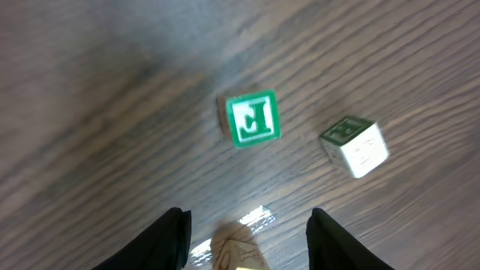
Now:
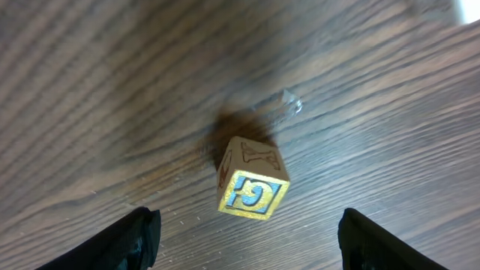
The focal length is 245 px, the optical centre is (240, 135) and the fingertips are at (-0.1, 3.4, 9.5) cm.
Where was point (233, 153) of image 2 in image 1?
[231, 254]
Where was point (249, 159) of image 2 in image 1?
[243, 257]
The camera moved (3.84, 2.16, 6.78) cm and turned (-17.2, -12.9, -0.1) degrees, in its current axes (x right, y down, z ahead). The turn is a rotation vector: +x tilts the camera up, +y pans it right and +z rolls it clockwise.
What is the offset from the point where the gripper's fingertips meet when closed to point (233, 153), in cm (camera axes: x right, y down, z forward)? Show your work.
Match in image 1: (231, 254)
Lens distortion: small
Corrected for the turn = (231, 254) rotated by (17.2, 12.9, 0.1) degrees = (285, 173)
Parallax in x = 285 - 233 = 52 px
Pixels from centre = 285 - 240 = 45 px
Depth = (focal length * move right - pixels from centre * move ahead) / parallax = (245 * 3.84 - 45 * 6.78) / 52 = (940.8 - 305.1) / 52 = 635.7 / 52 = 12.2 cm
Right of the camera = (x - centre x) * depth / focal length = (233 - 240) * 12.2 / 245 = -0.3 cm
Down from the camera = (y - centre y) * depth / focal length = (153 - 135) * 12.2 / 245 = 0.9 cm
Offset = (right, down, depth) - fingertips = (-0.3, 0.9, 12.2) - (-0.1, 3.4, 9.5) = (-0.2, -2.5, 2.7) cm
Between the fingers? no
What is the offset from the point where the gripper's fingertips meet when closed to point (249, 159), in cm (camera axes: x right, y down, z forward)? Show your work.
Match in image 1: (243, 257)
Lens distortion: small
Corrected for the turn = (243, 257) rotated by (17.2, 12.9, 0.1) degrees = (297, 177)
Parallax in x = 297 - 249 = 48 px
Pixels from centre = 297 - 240 = 57 px
Depth = (focal length * move right - pixels from centre * move ahead) / parallax = (245 * 3.84 - 57 * 6.78) / 48 = (940.8 - 386.46) / 48 = 554.34 / 48 = 11.5 cm
Right of the camera = (x - centre x) * depth / focal length = (249 - 240) * 11.5 / 245 = 0.4 cm
Down from the camera = (y - centre y) * depth / focal length = (159 - 135) * 11.5 / 245 = 1.1 cm
Offset = (right, down, depth) - fingertips = (0.4, 1.1, 11.5) - (-0.1, 3.4, 9.5) = (0.5, -2.3, 2.0) cm
Between the fingers? no
